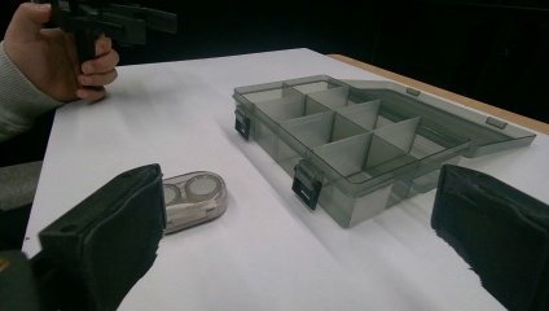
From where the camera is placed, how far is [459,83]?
128.3 cm

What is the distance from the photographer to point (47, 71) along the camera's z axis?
335 millimetres

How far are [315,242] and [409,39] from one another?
1.425 m

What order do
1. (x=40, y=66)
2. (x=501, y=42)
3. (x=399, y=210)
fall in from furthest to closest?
(x=501, y=42)
(x=40, y=66)
(x=399, y=210)

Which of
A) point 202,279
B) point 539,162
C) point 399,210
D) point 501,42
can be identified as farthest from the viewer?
point 501,42

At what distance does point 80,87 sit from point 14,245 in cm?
19.7

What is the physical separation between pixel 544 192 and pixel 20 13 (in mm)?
539

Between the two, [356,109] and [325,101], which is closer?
[356,109]

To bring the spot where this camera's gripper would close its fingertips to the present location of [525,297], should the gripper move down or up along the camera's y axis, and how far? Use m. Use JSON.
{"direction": "down", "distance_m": 0.025}

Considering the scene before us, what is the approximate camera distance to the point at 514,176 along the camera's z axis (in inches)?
10.24

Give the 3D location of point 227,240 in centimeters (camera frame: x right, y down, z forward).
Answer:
(-3.1, 5.7, 18.8)

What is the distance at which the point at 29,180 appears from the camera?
1268mm

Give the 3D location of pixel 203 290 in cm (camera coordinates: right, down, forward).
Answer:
(-3.9, 7.6, 15.7)

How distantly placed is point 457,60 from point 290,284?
144.4 cm

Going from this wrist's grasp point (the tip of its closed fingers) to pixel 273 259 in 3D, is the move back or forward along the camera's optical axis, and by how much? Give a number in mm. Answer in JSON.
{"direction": "forward", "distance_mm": 63}

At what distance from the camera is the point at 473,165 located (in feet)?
0.896

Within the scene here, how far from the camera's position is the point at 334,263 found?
0.175m

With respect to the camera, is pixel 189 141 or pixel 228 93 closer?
pixel 189 141

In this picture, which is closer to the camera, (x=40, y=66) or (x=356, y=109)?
(x=356, y=109)

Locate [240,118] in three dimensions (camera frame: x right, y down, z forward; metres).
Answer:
(-0.035, -0.038, 0.290)

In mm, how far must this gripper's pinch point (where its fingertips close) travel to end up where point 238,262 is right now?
91

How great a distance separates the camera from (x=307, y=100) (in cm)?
30.3

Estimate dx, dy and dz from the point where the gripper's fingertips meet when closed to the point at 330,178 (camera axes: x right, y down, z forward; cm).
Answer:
(2.9, 0.9, 7.6)

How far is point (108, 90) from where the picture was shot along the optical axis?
0.412 metres

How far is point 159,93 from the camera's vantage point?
40.6 centimetres

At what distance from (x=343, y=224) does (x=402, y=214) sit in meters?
0.051
